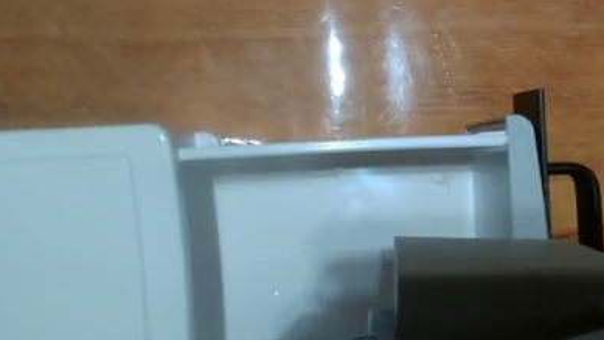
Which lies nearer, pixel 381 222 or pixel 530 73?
pixel 381 222

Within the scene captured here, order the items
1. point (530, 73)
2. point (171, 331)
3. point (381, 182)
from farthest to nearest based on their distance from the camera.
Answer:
point (530, 73) > point (381, 182) > point (171, 331)

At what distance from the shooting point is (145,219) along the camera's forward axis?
0.885 feet

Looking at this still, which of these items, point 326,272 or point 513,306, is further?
point 326,272

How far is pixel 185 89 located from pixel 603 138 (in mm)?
280

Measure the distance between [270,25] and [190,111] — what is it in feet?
0.253

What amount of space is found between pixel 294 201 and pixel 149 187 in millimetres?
108

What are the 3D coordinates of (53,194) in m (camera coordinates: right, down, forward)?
(-0.091, 0.009, 0.271)

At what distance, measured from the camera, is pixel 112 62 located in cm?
47.3

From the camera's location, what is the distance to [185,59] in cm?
47.0

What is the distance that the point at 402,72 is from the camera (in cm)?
46.0

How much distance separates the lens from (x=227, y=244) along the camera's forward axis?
0.364 metres

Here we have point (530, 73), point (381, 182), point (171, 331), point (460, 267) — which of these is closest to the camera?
point (460, 267)

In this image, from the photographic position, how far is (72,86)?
475 mm

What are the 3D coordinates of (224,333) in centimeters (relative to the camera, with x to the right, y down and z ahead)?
(-3.9, 8.2, 36.3)

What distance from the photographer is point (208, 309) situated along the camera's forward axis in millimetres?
332

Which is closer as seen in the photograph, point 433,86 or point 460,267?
point 460,267

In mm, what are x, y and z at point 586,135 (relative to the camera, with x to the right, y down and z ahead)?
(190, -23, 454)

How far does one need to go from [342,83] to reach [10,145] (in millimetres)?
238

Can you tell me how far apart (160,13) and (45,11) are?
73mm

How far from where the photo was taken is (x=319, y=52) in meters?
0.464

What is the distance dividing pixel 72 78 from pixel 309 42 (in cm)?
15.5

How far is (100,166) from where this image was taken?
270 millimetres
